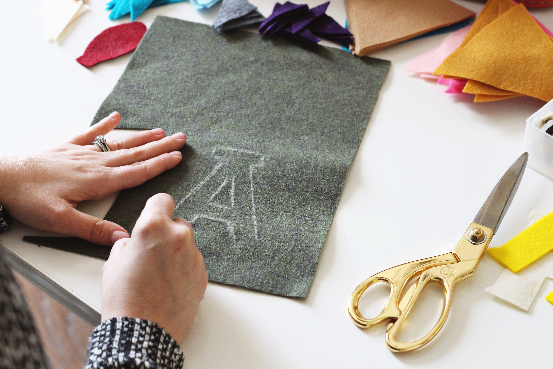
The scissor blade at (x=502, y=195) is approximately 0.7 inches in width.
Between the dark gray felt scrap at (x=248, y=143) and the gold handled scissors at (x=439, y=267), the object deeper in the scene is the dark gray felt scrap.
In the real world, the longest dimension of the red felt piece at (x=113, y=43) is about 3.5 inches.
